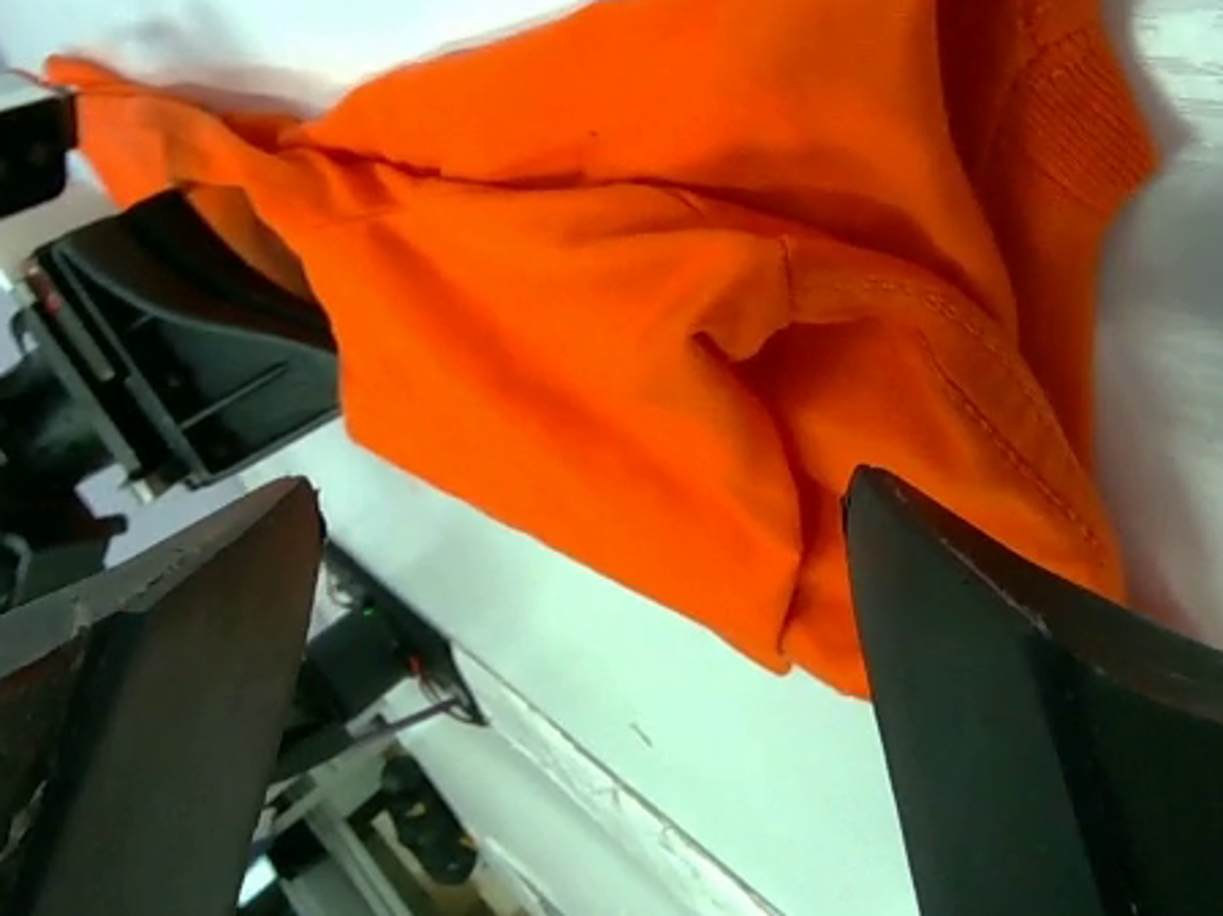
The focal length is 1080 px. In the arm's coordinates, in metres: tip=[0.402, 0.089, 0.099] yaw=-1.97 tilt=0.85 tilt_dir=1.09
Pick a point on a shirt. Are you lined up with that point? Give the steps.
Shirt: at (699, 292)
Where the gripper would land if it went straight down: (817, 323)
Error right in the picture: about -0.021 m
Error up in the picture: about -0.004 m
Picture right, in the arm's axes = (cos(yaw), sin(yaw)) = (cos(-1.97), sin(-1.97)) = (-0.389, -0.921)
Picture up, in the arm's axes = (-sin(yaw), cos(yaw)) = (0.921, -0.389)
Move = error right * picture right + error up * picture up = -0.021 * (-0.389, -0.921) + (-0.004) * (0.921, -0.389) = (0.004, 0.021) m
Target = tip + move = (0.402, 0.089) + (0.004, 0.021) = (0.406, 0.110) m
Distance to move = sqrt(0.004^2 + 0.021^2) = 0.021 m
Lined up (within 0.02 m)? 0.021 >= 0.02, so no
